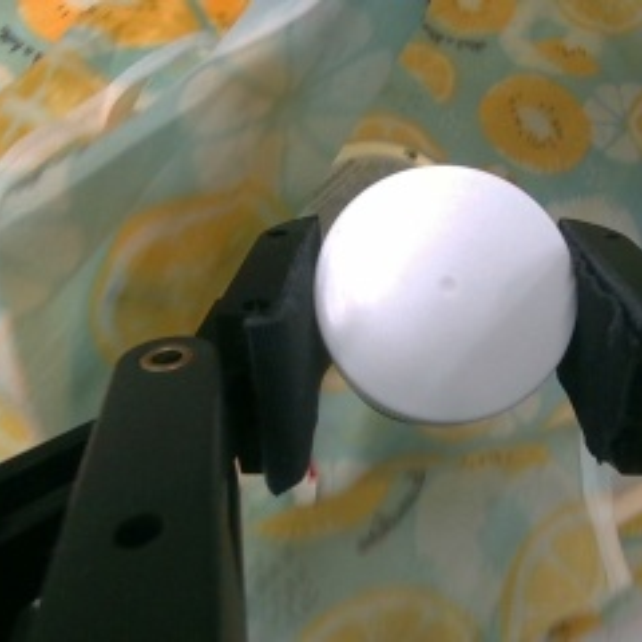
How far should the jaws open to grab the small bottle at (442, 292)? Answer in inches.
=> 1.5 in.
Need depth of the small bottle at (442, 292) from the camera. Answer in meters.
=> 0.081 m.
